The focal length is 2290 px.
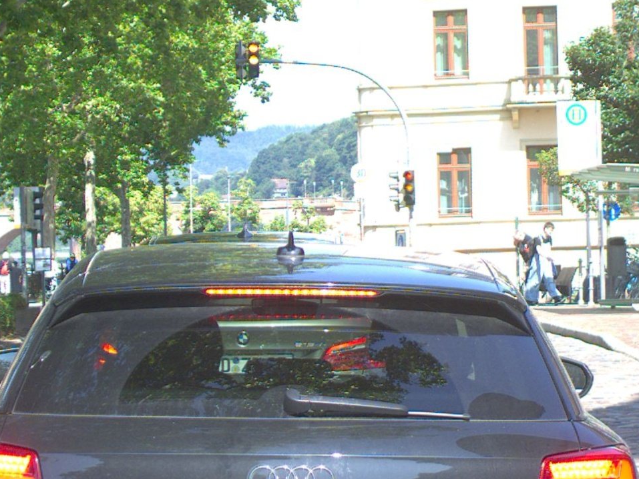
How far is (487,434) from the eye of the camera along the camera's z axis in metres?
5.00

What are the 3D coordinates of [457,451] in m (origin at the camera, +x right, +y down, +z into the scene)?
(0.30, 0.45, 4.93)

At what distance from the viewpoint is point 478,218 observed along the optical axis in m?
68.9

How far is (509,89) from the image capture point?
68842mm

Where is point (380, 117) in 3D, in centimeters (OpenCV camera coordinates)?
(186, -368, 6959)

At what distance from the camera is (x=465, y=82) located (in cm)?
6899

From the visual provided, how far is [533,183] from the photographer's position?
226ft

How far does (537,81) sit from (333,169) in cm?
666

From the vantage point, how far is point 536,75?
68.0 metres

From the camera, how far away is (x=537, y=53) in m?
68.7

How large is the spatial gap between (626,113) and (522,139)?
25.4 m

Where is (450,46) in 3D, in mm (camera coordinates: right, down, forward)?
(3949, -5777, 69095)

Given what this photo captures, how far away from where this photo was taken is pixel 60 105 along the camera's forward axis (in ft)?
233

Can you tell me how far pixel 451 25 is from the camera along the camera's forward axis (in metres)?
69.1
